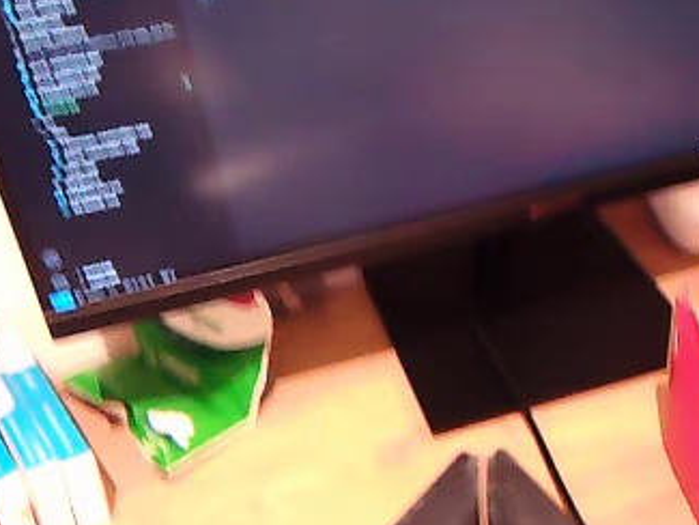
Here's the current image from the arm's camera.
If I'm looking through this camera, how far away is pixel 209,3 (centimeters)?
46.0 cm.
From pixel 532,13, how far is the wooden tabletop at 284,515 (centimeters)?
30.2 cm.
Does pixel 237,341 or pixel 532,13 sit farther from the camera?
Pixel 237,341.
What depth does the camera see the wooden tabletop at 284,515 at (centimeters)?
54.6 cm.
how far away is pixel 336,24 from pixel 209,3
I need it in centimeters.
6.0 cm.
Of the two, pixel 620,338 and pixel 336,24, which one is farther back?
Pixel 620,338.
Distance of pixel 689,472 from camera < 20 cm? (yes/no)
No.
